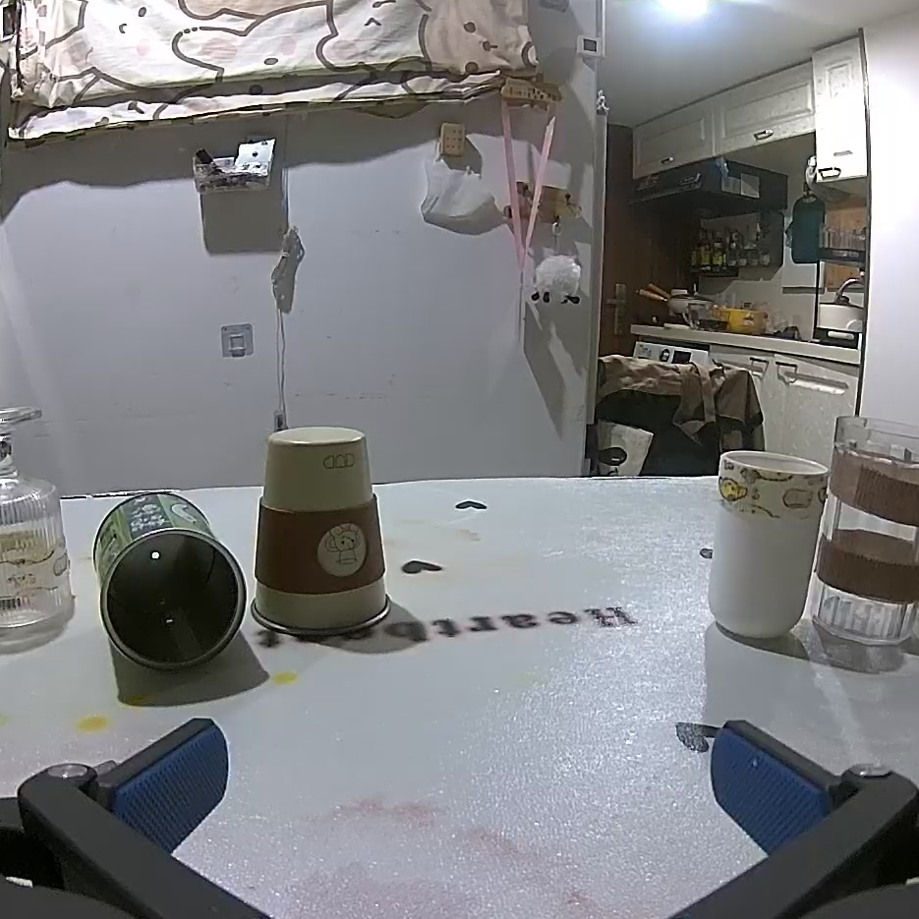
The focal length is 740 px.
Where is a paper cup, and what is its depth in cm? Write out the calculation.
Position in the image: (319, 531)
Opposite edges: (320, 635), (323, 427)
Size in the image = √((323 - 320)² + (635 - 427)²) = 208 px
Actual size ≈ 11.3 cm
Depth = focal length × actual size / size in the image = 740 × 11.3 / 208 = 40.2 cm
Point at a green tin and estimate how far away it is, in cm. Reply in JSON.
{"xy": [164, 584], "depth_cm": 33.4}
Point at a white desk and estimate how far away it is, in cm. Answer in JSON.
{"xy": [519, 723], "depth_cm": 31.5}
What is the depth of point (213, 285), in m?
1.150
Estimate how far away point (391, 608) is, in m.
0.430
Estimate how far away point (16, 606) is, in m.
0.372
